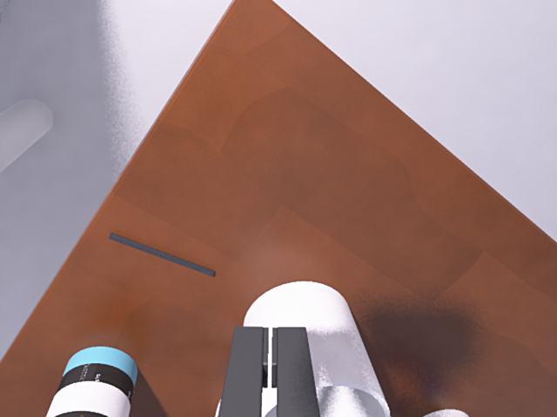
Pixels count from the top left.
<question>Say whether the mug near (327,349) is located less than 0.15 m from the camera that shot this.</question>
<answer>No</answer>
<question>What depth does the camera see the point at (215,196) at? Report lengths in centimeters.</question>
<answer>25.6 cm</answer>
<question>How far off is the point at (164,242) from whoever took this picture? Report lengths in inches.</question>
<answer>10.5 in</answer>
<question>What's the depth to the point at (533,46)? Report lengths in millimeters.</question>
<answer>1118 mm</answer>
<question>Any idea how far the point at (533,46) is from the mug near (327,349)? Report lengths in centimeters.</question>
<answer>120.5 cm</answer>
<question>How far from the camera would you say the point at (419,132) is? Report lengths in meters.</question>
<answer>0.252 m</answer>
